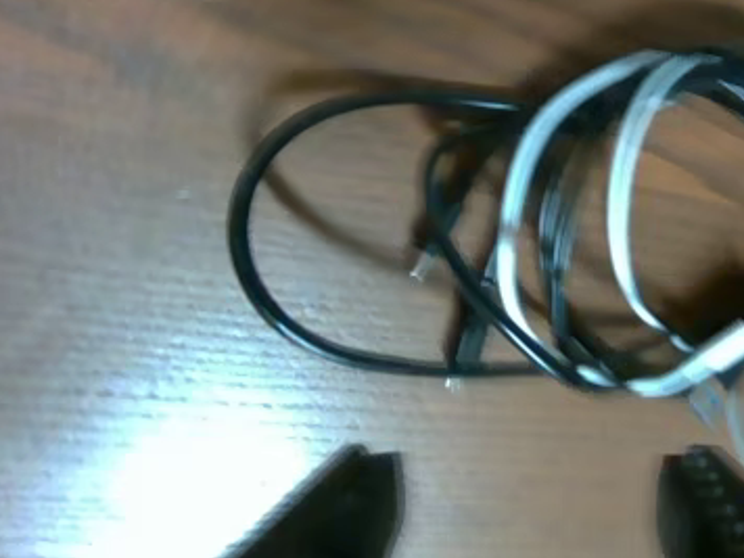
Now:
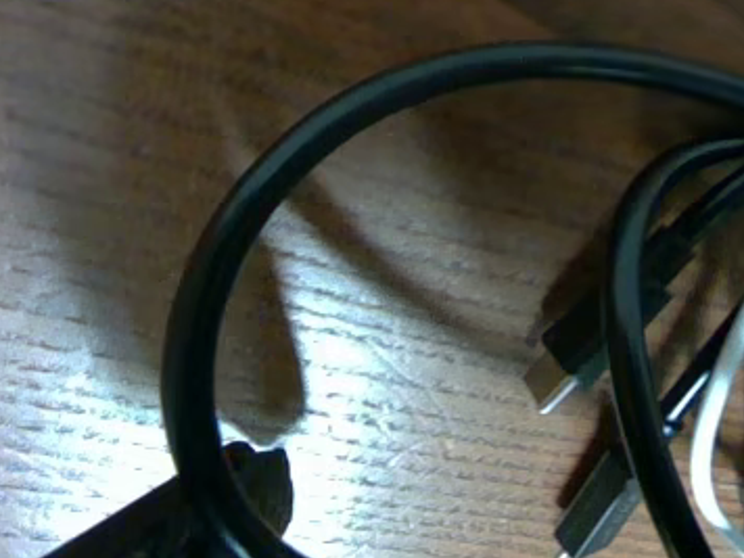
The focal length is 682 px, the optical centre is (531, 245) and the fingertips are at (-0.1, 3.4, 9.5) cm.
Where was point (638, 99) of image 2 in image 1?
[424, 110]
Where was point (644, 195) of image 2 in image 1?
[437, 162]
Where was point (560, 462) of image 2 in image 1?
[438, 326]
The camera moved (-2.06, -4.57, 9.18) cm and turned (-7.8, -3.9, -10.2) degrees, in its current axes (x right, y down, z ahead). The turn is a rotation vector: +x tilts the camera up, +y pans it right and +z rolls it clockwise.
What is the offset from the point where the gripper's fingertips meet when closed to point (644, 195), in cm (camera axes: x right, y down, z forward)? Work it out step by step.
Same point in image 1: (437, 162)
Lens distortion: small
With the camera's turn undone = (437, 162) rotated by (7.8, 3.9, 10.2) degrees = (507, 55)
Parallax in y = 55 - 195 = -140 px
Pixels from centre = 55 - 245 = -190 px
Depth = (focal length * move down - pixels from centre * move ahead) / parallax = (682 * (-4.57) - (-190) * 9.18) / (-140) = (-3116.74 - (-1744.2)) / (-140) = -1372.54 / (-140) = 9.8 cm
Right of the camera = (x - centre x) * depth / focal length = (644 - 531) * 9.8 / 682 = 1.6 cm
Down from the camera = (y - centre y) * depth / focal length = (195 - 245) * 9.8 / 682 = -0.7 cm
Offset = (right, down, depth) - fingertips = (1.6, -0.7, 9.8) - (-0.1, 3.4, 9.5) = (1.7, -4.1, 0.3) cm
Between the fingers? no
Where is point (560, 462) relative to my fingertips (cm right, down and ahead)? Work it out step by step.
Same point in image 1: (438, 326)
Lens distortion: small
With the camera's turn undone = (438, 326) rotated by (7.8, 3.9, 10.2) degrees = (481, 220)
Parallax in y = 220 - 462 = -242 px
Pixels from centre = 220 - 245 = -25 px
Depth = (focal length * move down - pixels from centre * move ahead) / parallax = (682 * (-4.57) - (-25) * 9.18) / (-242) = (-3116.74 - (-229.5)) / (-242) = -2887.24 / (-242) = 11.9 cm
Right of the camera = (x - centre x) * depth / focal length = (560 - 531) * 11.9 / 682 = 0.5 cm
Down from the camera = (y - centre y) * depth / focal length = (462 - 245) * 11.9 / 682 = 3.8 cm
Offset = (right, down, depth) - fingertips = (0.5, 3.8, 11.9) - (-0.1, 3.4, 9.5) = (0.6, 0.4, 2.4) cm
Between the fingers? no
